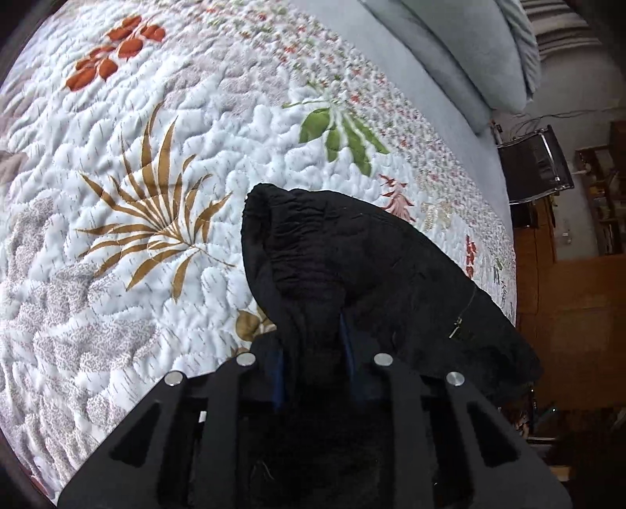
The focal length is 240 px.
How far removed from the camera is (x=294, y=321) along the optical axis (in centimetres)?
12.6

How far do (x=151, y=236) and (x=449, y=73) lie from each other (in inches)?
29.19

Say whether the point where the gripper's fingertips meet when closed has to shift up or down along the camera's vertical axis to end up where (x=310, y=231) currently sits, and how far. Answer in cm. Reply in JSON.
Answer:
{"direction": "up", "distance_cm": 5.0}

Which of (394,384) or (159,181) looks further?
(159,181)

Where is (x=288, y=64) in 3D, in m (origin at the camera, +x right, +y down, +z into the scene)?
(-0.026, -0.190, 0.180)

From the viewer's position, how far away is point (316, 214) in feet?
0.497

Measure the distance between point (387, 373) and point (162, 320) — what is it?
115mm

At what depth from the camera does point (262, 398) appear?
6.5 centimetres

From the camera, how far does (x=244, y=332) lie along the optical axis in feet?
0.440

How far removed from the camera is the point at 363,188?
21.2 centimetres

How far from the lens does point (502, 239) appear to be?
595mm

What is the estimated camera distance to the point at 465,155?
1.602 feet

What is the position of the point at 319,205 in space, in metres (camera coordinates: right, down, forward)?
(0.003, -0.033, 0.154)

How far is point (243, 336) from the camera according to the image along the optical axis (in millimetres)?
133

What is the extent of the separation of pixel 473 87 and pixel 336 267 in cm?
73.7

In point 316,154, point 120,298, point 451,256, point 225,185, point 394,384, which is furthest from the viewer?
point 451,256

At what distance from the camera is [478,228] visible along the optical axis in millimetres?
455

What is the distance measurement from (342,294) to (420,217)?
190mm

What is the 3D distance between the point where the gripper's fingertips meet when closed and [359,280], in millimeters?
43

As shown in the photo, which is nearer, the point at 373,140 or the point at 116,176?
the point at 116,176

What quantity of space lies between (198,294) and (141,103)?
13.2cm

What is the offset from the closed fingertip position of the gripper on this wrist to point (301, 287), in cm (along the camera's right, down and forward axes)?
(-0.8, -1.8, 0.5)

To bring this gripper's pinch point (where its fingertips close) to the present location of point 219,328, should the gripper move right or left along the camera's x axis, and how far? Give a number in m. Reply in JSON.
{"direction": "left", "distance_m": 0.055}

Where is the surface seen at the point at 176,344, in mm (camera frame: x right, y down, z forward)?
(-76, 48, 110)

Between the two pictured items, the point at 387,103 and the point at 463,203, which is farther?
the point at 463,203

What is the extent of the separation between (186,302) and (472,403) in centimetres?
14.1

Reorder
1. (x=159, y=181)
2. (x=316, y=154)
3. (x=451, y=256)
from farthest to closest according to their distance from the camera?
(x=451, y=256), (x=316, y=154), (x=159, y=181)
